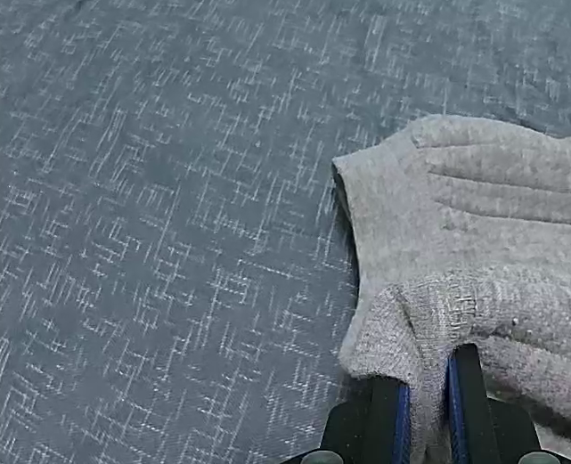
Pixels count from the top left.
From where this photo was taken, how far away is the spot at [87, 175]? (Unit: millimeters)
307
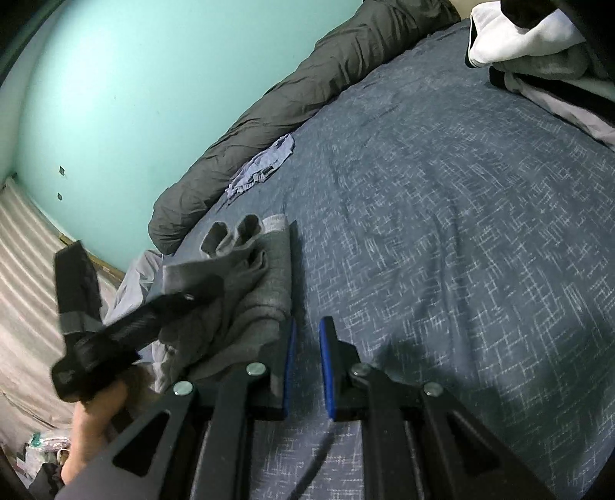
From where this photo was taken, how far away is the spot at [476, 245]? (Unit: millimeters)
138
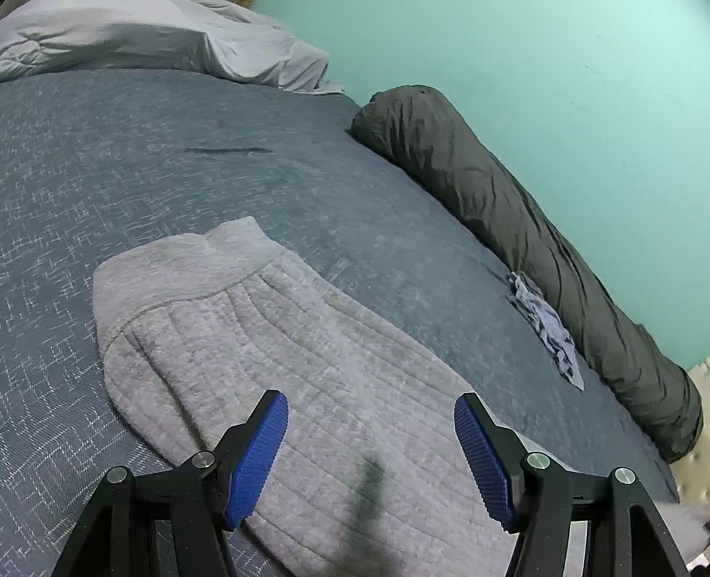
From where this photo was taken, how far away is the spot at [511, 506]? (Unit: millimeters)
59
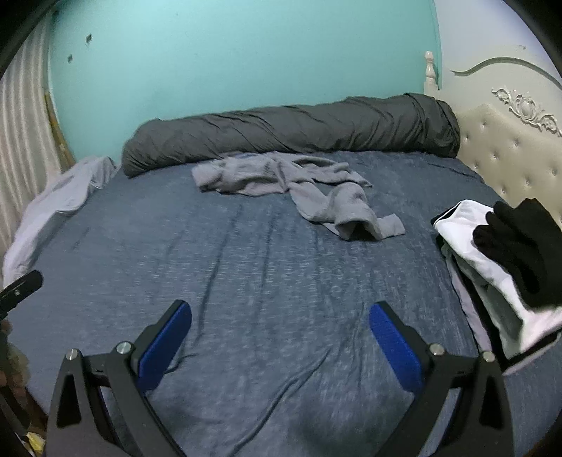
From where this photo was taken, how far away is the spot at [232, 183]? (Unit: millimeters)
655
